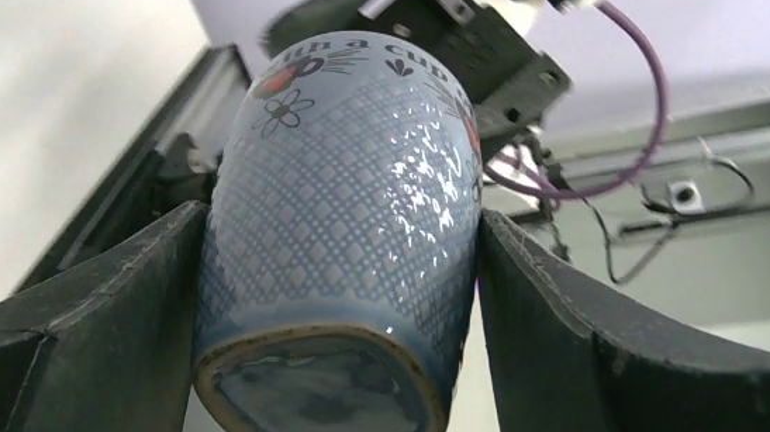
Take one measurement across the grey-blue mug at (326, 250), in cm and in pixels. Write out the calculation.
Physical size ≈ 5.4 cm
Edge pixels: (206, 235), (474, 269)
Size in the image = √((474 − 206)² + (269 − 235)²) = 270 px
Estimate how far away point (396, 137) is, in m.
0.121
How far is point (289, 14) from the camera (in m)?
0.227
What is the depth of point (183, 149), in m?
0.658
